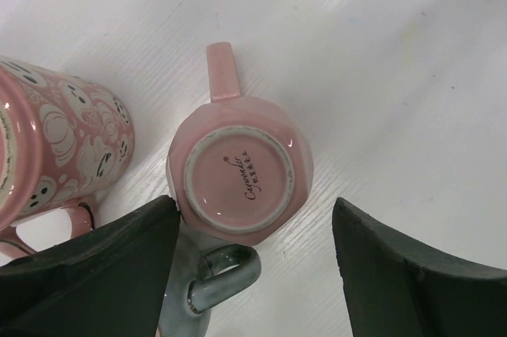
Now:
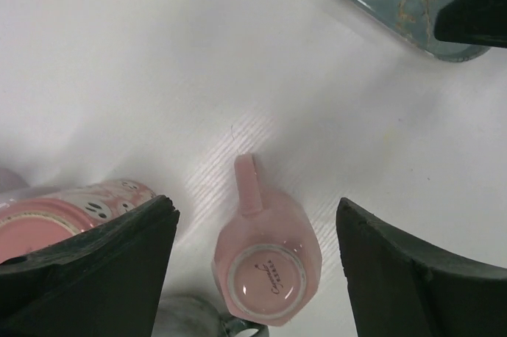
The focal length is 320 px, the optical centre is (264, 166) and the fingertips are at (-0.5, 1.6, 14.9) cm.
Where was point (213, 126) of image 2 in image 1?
[193, 12]
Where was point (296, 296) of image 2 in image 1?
[279, 202]
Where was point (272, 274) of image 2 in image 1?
[247, 172]
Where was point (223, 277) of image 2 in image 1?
[178, 171]
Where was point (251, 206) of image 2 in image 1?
[224, 90]
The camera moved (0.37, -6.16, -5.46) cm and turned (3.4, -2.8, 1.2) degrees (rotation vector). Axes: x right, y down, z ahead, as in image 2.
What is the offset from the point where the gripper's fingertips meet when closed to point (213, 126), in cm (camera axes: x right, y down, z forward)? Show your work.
Same point in image 1: (193, 12)
Lens distortion: small
With the camera's turn undone = (193, 12) rotated by (-3.4, 2.8, -1.2) degrees = (208, 37)
Disparity in y = 37 - 126 = -89 px
Pixels from centre = 37 - 166 = -129 px
Depth = (focal length * move down - pixels from centre * move ahead) / disparity = (320 * (-6.16) - (-129) * (-5.46)) / (-89) = (-1971.2 - 704.34) / (-89) = -2675.54 / (-89) = 30.1 cm
Right of the camera = (x - centre x) * depth / focal length = (213 - 264) * 30.1 / 320 = -4.8 cm
Down from the camera = (y - centre y) * depth / focal length = (126 - 166) * 30.1 / 320 = -3.8 cm
Offset = (right, down, depth) - fingertips = (-4.8, -3.8, 30.1) - (-0.5, 1.6, 14.9) = (-4.3, -5.4, 15.2) cm
Would the fingertips close on that exact spot? no
